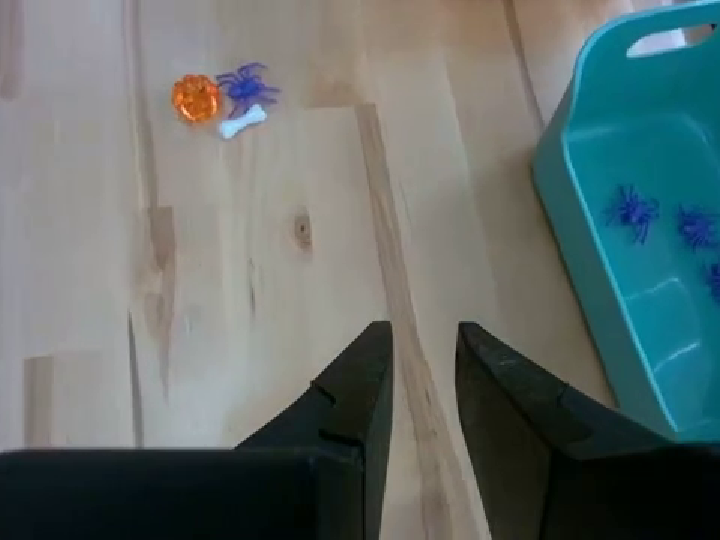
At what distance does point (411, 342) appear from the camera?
23.4 cm

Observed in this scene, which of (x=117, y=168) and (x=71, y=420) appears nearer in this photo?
(x=71, y=420)

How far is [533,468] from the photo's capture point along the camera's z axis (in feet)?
0.21

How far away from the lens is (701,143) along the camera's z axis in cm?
27.0

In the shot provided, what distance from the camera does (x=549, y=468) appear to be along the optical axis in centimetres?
6.1

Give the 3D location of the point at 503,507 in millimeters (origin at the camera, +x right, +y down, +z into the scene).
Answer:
(23, 38, 77)

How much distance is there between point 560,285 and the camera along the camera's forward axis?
248 mm

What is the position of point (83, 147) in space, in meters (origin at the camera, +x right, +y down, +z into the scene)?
(-0.135, -0.060, 0.243)

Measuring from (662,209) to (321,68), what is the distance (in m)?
0.20

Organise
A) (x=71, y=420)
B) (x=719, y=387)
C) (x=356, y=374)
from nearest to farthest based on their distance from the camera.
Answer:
(x=356, y=374)
(x=71, y=420)
(x=719, y=387)

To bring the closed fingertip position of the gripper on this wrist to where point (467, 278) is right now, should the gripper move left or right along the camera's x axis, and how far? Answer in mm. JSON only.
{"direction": "right", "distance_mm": 38}

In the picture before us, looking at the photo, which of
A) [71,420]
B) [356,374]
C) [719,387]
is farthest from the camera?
[719,387]

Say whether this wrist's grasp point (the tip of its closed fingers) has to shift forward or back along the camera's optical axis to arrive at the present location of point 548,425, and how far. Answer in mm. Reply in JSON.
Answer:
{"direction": "back", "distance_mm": 46}

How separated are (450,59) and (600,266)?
147 millimetres

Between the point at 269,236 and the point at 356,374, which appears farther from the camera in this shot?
the point at 269,236

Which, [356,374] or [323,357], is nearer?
[356,374]

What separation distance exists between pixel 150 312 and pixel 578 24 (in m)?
0.29

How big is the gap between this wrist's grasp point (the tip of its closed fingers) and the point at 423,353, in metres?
0.13

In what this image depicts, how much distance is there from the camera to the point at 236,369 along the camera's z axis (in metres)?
0.23

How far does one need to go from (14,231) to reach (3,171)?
31 millimetres

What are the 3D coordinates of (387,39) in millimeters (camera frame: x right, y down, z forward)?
(16, -130, 273)

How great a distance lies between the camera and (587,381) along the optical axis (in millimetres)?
237

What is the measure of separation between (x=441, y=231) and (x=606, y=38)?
0.11m

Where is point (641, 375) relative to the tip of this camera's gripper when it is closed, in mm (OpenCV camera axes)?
(101, 26, 87)

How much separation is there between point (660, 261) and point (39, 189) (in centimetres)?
31.5

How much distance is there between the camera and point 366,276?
24.0 cm

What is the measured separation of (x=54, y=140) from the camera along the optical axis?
243 millimetres
